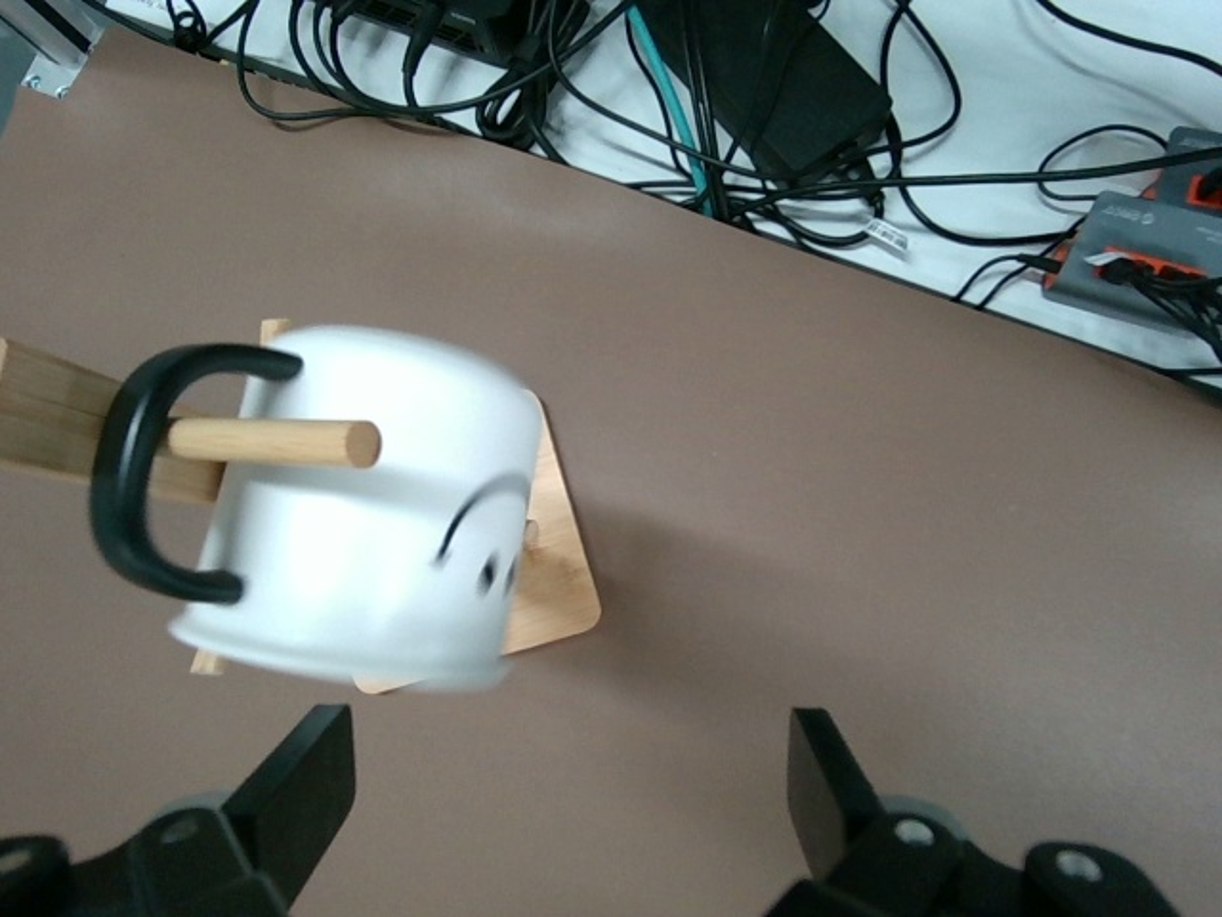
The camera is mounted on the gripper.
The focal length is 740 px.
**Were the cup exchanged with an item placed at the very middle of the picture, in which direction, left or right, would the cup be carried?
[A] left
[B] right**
B

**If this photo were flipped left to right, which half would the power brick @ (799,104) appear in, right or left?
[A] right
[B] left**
B

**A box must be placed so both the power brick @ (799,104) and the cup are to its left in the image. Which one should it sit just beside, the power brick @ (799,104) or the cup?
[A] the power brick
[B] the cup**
A

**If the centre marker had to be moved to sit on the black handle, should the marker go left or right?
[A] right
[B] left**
B

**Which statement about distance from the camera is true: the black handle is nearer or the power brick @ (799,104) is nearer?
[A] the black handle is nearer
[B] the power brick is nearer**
A

